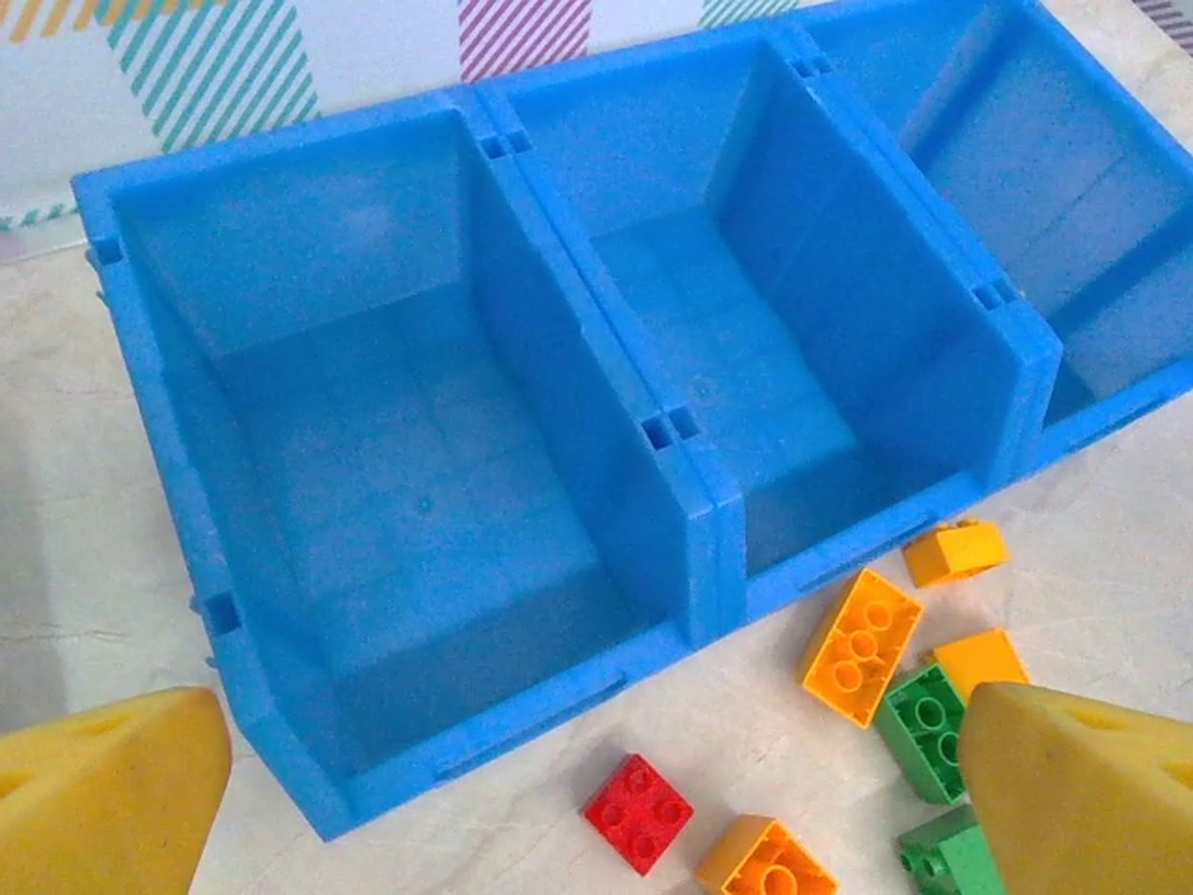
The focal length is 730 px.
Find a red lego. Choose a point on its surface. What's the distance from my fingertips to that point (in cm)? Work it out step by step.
Where the fingertips would meet: at (592, 727), depth ≈ 9.3 cm
Red lego: at (640, 812), depth ≈ 28.1 cm
Forward = object depth − fingertip depth = 28.1 − 9.3 = 18.8 cm
Right of the fingertips ≈ 2.0 cm
Down from the fingertips ≈ 10.4 cm
Total distance = √(forward² + right² + down²) = √(18.8² + 2.0² + 10.4²) = 21.6 cm
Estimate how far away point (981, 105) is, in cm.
41.3
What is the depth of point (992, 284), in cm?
29.4
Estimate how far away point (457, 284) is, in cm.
38.3
